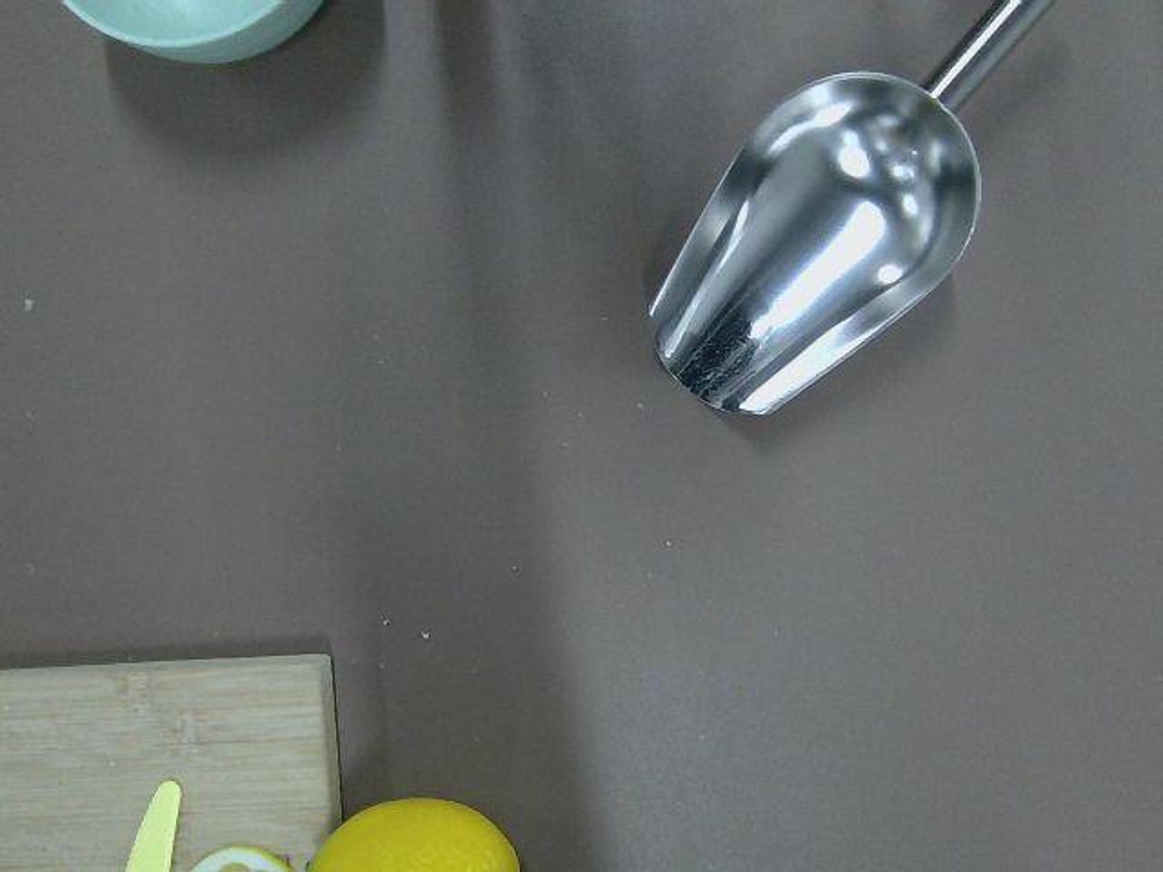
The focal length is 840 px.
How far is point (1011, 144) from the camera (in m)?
0.37
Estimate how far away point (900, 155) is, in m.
0.35
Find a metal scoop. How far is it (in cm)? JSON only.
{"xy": [842, 213], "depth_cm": 35.2}
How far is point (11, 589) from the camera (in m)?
0.40
